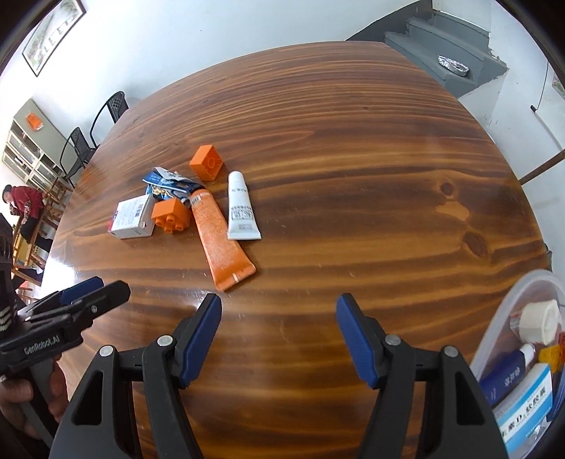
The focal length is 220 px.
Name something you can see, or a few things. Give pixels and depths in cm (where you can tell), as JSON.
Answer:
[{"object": "container", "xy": [509, 311]}, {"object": "blue foil wrapper", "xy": [165, 184], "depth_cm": 22.0}, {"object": "table", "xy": [353, 141], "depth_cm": 21.8}]

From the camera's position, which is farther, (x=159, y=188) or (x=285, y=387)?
(x=159, y=188)

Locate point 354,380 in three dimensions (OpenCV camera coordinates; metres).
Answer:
(0.054, 0.098, 0.125)

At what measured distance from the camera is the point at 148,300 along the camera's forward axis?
0.191 metres

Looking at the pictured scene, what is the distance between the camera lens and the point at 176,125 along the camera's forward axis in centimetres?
34.3

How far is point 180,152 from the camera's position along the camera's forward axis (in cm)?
28.9

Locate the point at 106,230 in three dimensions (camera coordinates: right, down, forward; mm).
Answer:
(-272, -18, 263)

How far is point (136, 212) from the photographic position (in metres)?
0.215

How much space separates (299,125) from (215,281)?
0.696ft

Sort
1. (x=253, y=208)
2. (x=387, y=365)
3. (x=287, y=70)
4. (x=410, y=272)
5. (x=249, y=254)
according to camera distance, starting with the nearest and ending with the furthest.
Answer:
(x=387, y=365) → (x=410, y=272) → (x=249, y=254) → (x=253, y=208) → (x=287, y=70)

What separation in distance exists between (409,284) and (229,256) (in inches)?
5.74

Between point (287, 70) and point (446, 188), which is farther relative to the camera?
point (287, 70)

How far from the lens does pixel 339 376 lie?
0.423 ft

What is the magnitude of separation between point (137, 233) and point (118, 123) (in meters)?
0.651

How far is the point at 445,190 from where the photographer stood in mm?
167

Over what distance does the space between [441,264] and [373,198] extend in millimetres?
85

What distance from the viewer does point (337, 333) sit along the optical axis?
5.64 inches

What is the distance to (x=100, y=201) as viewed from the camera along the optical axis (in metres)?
0.312
